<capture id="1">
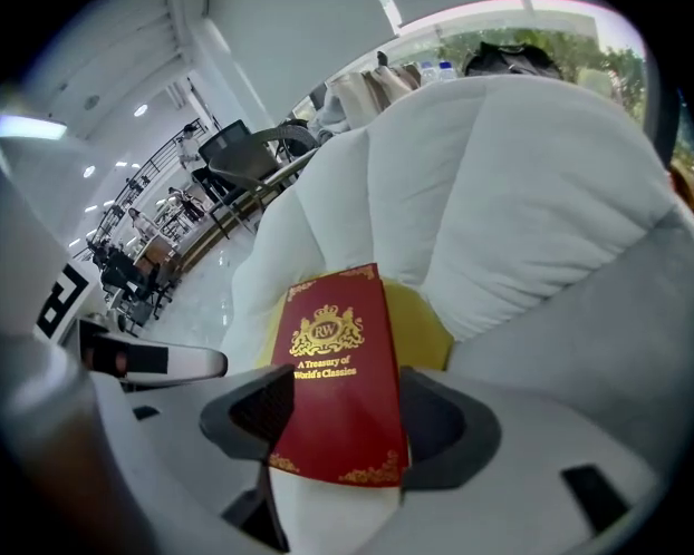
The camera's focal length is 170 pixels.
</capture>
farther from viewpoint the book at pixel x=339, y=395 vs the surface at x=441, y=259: the surface at x=441, y=259
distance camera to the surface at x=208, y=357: 11cm
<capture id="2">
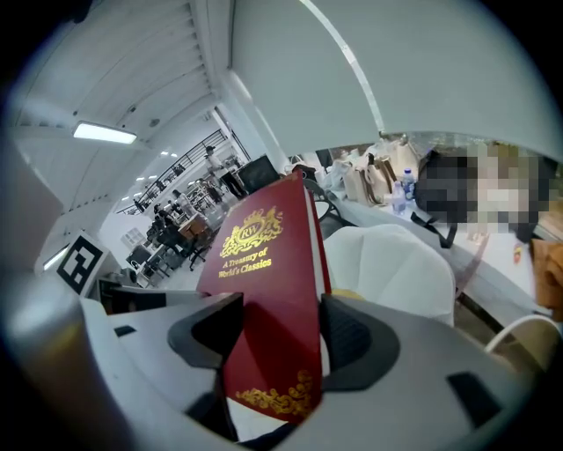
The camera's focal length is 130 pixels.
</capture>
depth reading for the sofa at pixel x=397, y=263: 42cm
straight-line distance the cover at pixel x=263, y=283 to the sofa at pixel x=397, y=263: 56cm
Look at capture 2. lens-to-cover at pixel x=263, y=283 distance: 10cm
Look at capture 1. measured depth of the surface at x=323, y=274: 41cm
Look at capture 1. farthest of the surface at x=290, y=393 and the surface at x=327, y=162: the surface at x=327, y=162
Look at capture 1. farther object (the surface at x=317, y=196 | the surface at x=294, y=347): the surface at x=317, y=196
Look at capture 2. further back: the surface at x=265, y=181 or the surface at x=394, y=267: the surface at x=265, y=181
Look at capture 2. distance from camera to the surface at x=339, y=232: 70cm
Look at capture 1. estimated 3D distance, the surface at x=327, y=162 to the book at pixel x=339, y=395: 44cm
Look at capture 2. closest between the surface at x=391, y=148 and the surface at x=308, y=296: the surface at x=308, y=296
